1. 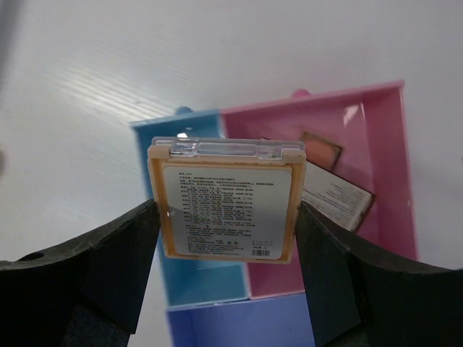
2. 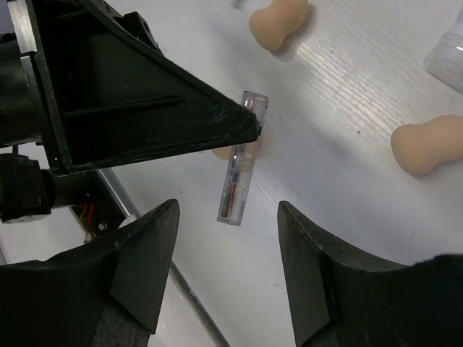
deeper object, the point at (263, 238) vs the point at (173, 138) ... The point at (263, 238)
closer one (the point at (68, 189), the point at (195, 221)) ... The point at (195, 221)
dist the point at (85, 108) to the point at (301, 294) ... 10.8 centimetres
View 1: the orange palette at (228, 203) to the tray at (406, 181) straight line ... 17.7 centimetres
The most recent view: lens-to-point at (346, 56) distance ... 25.3 centimetres
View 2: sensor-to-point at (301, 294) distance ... 9.3 centimetres
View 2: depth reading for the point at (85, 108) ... 11.4 centimetres
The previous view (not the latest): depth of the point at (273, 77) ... 29.8 centimetres
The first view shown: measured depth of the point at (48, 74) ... 30.4 centimetres
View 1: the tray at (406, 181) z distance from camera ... 23.7 centimetres
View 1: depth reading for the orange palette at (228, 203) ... 13.6 centimetres
